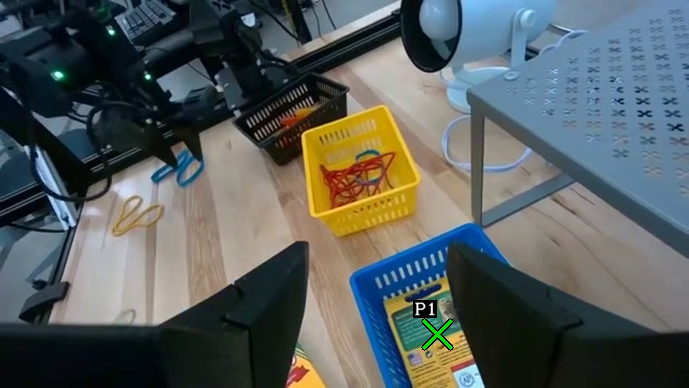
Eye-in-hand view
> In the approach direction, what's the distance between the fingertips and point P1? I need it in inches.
4.6 inches.
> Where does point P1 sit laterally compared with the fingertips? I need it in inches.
Right 2.4 inches.
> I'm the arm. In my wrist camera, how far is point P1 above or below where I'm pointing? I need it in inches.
Down 5.4 inches.
